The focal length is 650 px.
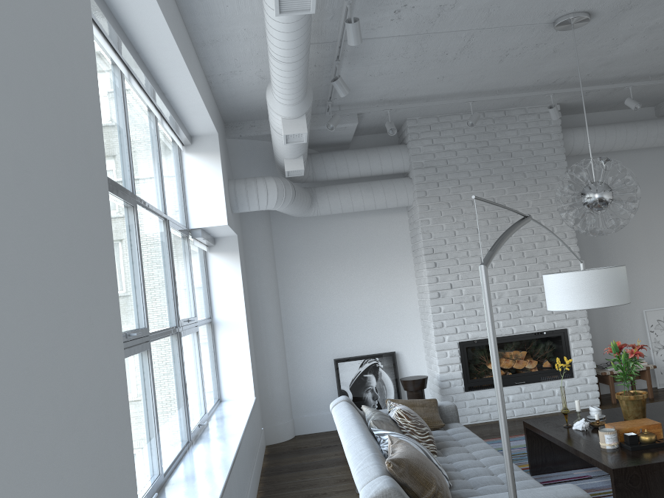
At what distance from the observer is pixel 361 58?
493cm

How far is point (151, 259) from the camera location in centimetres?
2168

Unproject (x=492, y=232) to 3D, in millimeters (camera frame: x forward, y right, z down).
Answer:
(6829, 1680, -178)

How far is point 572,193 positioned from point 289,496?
3.04 metres

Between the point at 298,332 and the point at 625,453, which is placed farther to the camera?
the point at 298,332

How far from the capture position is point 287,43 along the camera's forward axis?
126 inches

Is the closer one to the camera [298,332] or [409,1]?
[409,1]

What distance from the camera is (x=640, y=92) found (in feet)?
22.7

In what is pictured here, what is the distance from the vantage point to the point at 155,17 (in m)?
3.19

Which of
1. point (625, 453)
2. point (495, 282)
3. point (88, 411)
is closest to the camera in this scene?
point (88, 411)

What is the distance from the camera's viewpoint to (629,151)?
24.9ft

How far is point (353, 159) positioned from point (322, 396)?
2.60 metres

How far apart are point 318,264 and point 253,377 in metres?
1.55

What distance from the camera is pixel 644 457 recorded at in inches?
141

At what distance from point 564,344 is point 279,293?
10.1 ft

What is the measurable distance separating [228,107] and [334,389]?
10.7 feet

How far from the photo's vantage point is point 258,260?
22.9ft

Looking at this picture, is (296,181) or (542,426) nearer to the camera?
(542,426)

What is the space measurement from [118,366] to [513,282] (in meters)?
5.66

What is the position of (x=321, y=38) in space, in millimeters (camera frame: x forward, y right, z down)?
(4455, -72, -1431)

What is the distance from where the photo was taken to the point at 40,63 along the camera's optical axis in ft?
4.51

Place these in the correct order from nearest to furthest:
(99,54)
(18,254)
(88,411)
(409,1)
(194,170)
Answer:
1. (18,254)
2. (88,411)
3. (409,1)
4. (194,170)
5. (99,54)

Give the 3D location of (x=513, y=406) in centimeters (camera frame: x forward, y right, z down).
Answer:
(670, 187, 161)
